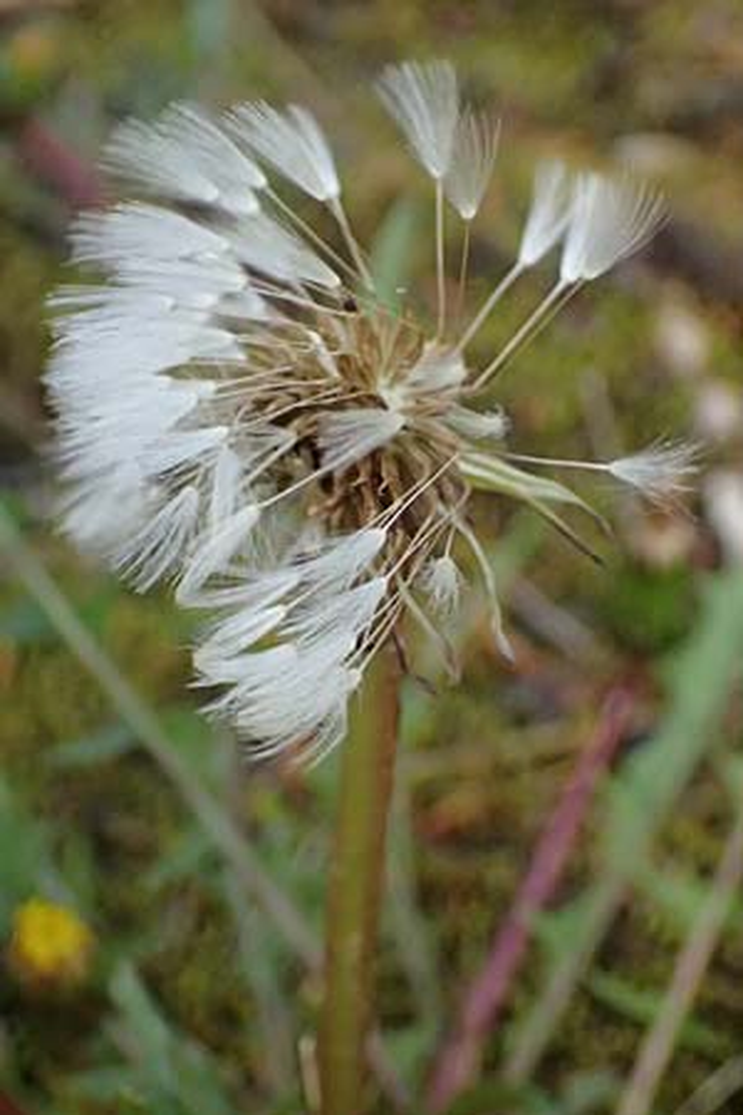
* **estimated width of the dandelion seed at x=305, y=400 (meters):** 0.042
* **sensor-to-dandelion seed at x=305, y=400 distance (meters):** 0.215
